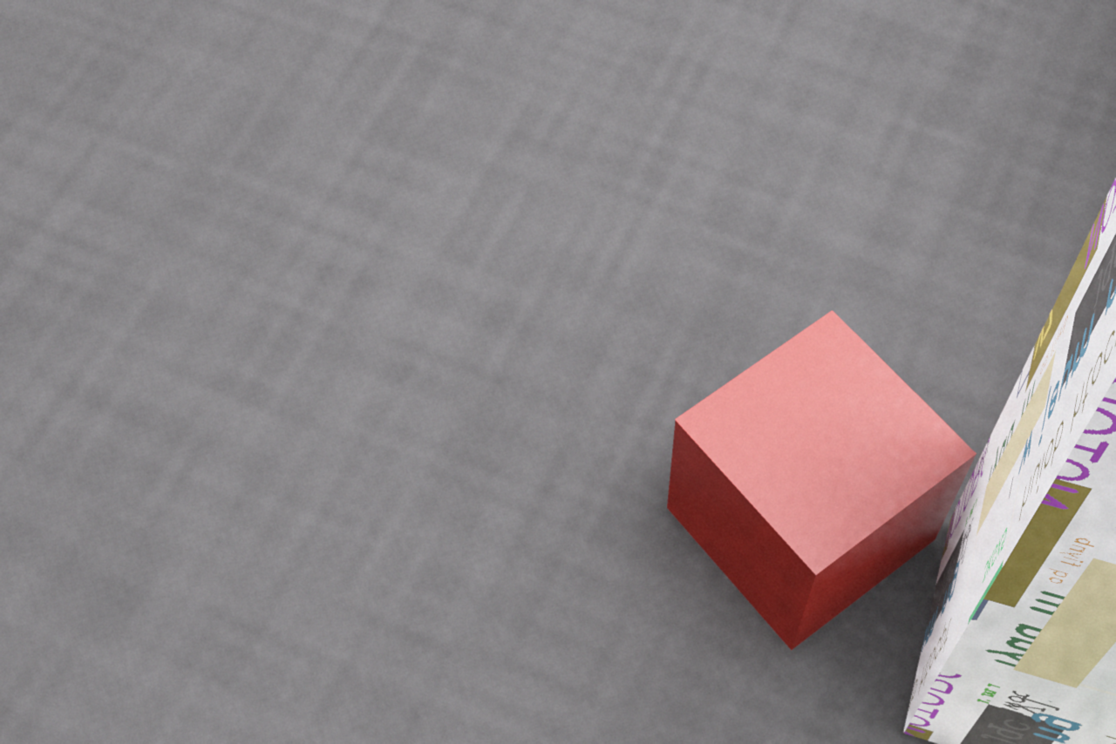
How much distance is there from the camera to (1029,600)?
0.738 feet

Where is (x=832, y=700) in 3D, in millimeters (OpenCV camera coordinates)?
(53, 64, 295)

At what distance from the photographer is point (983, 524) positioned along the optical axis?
0.254 metres

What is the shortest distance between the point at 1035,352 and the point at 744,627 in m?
0.087

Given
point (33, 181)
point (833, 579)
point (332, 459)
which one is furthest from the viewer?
point (33, 181)

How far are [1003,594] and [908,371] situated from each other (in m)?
0.110

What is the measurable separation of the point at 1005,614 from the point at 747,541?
0.064 meters

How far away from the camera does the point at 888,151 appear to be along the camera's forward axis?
0.361 m

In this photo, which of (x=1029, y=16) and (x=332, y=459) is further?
(x=1029, y=16)

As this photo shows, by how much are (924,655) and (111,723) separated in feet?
0.514

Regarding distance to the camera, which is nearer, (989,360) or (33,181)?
(989,360)

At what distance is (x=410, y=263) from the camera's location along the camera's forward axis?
34.8 centimetres

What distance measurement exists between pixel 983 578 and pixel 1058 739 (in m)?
0.050

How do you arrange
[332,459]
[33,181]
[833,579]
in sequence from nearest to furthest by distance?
[833,579] → [332,459] → [33,181]

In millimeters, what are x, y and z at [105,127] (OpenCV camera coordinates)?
(-109, -59, 369)

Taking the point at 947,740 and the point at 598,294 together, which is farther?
the point at 598,294

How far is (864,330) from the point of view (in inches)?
13.24

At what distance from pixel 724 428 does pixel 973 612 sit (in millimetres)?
62

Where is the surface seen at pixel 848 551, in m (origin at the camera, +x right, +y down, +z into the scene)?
(0.051, 0.032, 0.270)

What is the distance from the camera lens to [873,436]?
280mm

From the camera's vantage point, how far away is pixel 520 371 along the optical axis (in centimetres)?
33.3

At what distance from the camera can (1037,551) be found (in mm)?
211

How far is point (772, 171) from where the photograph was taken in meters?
0.359
